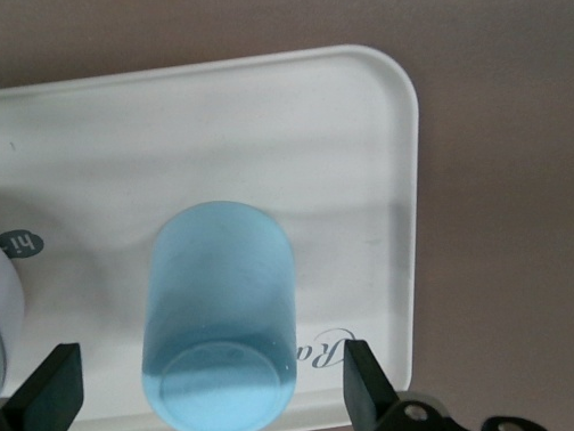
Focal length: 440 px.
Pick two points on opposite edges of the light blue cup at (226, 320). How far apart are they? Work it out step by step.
Actual span ~ 5.5 cm
Edge pixels: (147, 320), (294, 320)
Span in pixels = 294 - 147 = 147 px
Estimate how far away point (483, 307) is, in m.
0.253
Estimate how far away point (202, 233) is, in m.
0.196
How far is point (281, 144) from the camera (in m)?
0.210
